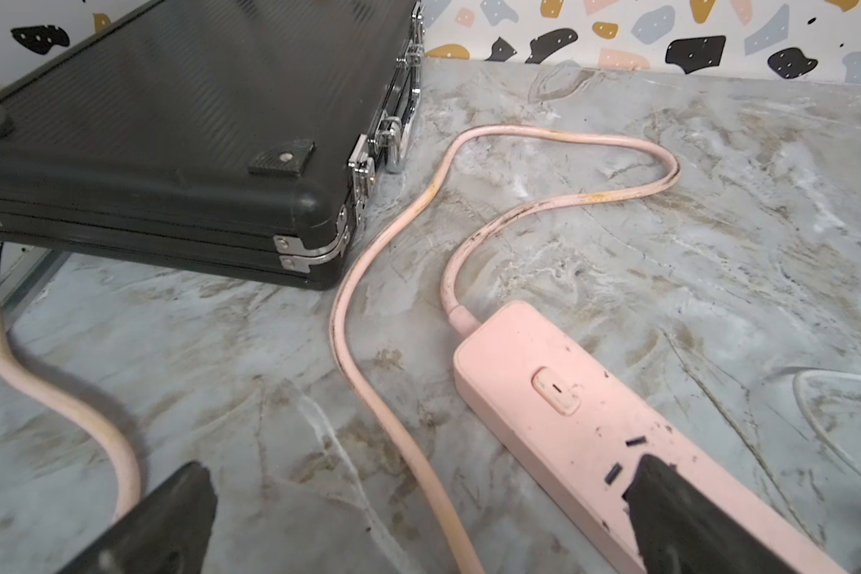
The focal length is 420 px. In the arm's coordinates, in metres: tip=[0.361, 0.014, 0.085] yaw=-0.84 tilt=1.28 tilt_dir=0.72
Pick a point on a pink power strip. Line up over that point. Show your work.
Pink power strip: pixel (567, 417)
Where the gripper would land: (414, 560)
Error right in the picture ≈ 0.054 m
Error up in the picture ≈ 0.035 m
Picture right, in the arm's axes = (cos(yaw), sin(yaw)) = (cos(-0.84), sin(-0.84)) = (0.667, -0.745)
Picture up, in the arm's axes = (-sin(yaw), cos(yaw)) = (0.745, 0.667)
Move = error right × picture right + error up × picture up = 0.054 × (0.667, -0.745) + 0.035 × (0.745, 0.667) = (0.062, -0.017) m
New position = tip + move = (0.361, 0.014) + (0.062, -0.017) = (0.423, -0.003) m
Distance to move = √(0.062² + (-0.017)²) = 0.064 m
Lined up already (within 0.02 m)? 0.064 ≥ 0.02, so no
